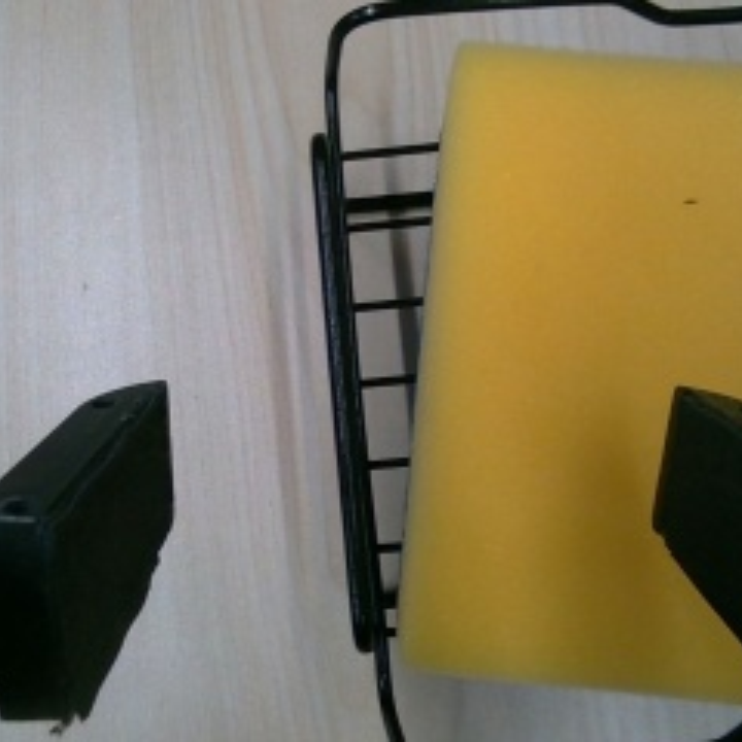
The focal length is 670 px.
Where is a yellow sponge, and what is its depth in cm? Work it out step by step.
Location: (635, 276)
Endpoints: (604, 689), (656, 60)
Size in the image = sqrt((656 - 604)^2 + (689 - 60)^2) = 631 px
True size: about 10.8 cm
Depth = focal length * true size / size in the image = 670 * 10.8 / 631 = 11.5 cm
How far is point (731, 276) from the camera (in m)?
0.113
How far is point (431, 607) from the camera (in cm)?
11.1
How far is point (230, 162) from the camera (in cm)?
18.9
